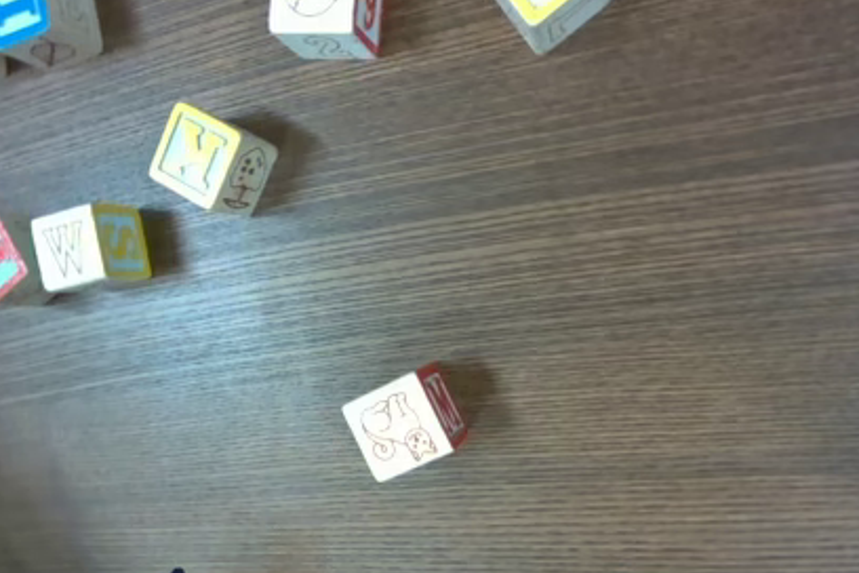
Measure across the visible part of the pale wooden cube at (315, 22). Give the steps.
Actual span ≈ 3.8 cm
Edge pixels: (270, 22), (380, 22)
Span in the image = 380 − 270 = 110 px
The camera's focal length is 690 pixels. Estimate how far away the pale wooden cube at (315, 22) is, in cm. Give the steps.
Distance = focal length × actual span / span in the image = 690 × 3.8 / 110 = 23.8 cm
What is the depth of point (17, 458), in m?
0.324
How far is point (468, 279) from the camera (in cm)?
25.2
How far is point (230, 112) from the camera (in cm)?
27.1
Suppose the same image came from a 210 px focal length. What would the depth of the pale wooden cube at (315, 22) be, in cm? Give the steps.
Distance = focal length × actual span / span in the image = 210 × 3.8 / 110 = 7.3 cm
